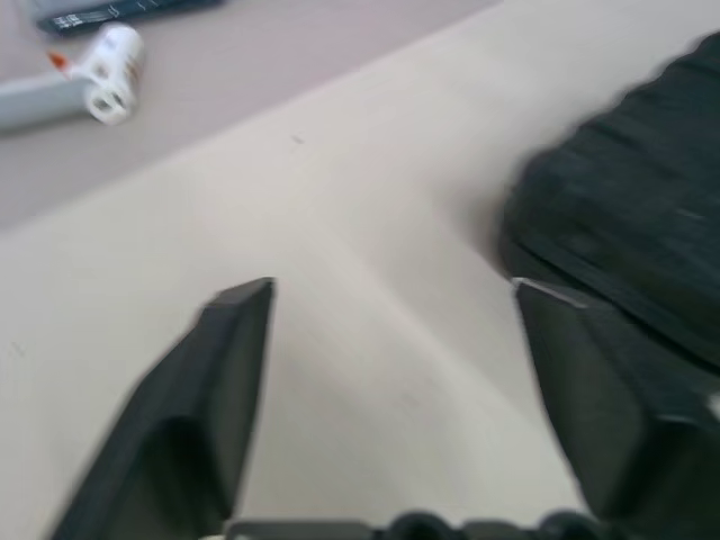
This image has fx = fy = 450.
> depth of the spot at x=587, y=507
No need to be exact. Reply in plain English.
The distance between the lens and the spot at x=587, y=507 is 7 centimetres.
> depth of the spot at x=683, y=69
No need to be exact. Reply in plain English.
The distance between the lens and the spot at x=683, y=69 is 27 centimetres.
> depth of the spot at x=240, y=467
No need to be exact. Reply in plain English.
The distance between the lens and the spot at x=240, y=467 is 7 centimetres.
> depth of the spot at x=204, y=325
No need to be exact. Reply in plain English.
The distance between the lens and the spot at x=204, y=325 is 7 centimetres.
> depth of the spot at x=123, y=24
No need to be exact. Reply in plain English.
The distance between the lens and the spot at x=123, y=24 is 38 centimetres.
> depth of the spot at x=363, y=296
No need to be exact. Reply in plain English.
The distance between the lens and the spot at x=363, y=296 is 21 centimetres.
